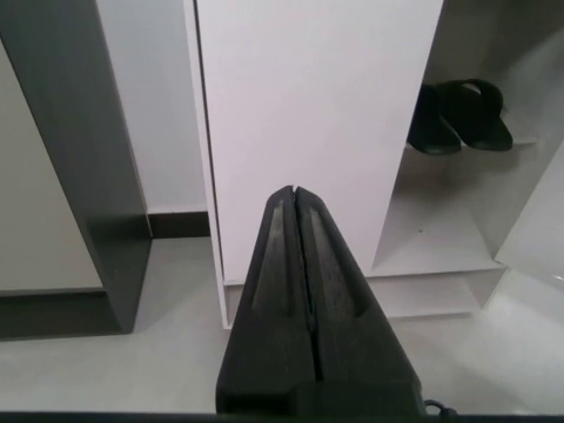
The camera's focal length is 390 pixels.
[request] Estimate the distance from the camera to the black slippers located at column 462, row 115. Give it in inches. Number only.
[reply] 21.4
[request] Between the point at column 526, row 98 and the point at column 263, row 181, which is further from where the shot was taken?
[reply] point at column 526, row 98
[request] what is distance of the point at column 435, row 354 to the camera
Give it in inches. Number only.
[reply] 24.8
